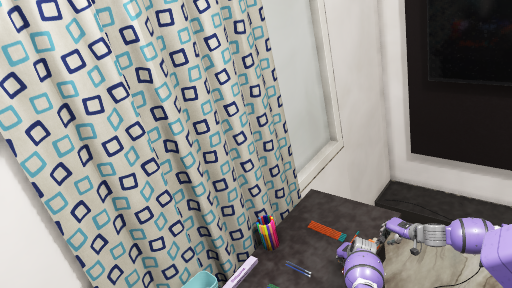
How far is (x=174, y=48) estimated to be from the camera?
126.5 cm

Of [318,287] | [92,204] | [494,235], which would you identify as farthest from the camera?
[318,287]

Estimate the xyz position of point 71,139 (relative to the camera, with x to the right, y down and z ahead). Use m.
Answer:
(-0.478, -0.012, 1.069)

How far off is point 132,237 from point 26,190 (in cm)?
36.7

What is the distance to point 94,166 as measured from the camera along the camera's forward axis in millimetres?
1152

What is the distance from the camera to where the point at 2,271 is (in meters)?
1.016

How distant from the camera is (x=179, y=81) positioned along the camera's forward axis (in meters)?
1.320

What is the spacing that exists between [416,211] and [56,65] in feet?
7.493

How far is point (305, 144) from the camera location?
6.847 feet

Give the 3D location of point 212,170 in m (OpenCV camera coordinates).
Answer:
(-0.157, 0.096, 1.489)

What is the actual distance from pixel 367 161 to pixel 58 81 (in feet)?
6.485

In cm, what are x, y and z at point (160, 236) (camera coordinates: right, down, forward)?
(-30.3, 29.4, 130.9)

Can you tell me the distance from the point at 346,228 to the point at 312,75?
768 millimetres

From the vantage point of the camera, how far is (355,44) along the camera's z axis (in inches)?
87.20

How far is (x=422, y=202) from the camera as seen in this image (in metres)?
2.669

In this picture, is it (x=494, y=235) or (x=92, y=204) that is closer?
(x=494, y=235)

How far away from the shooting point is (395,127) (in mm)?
2685

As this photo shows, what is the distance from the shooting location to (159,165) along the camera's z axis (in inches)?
49.96

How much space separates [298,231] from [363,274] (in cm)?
60.6

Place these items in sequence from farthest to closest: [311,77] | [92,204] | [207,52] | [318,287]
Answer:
1. [311,77]
2. [318,287]
3. [207,52]
4. [92,204]

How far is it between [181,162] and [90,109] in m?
0.370

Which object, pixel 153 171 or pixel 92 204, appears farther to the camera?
pixel 153 171

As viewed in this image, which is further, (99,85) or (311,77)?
(311,77)
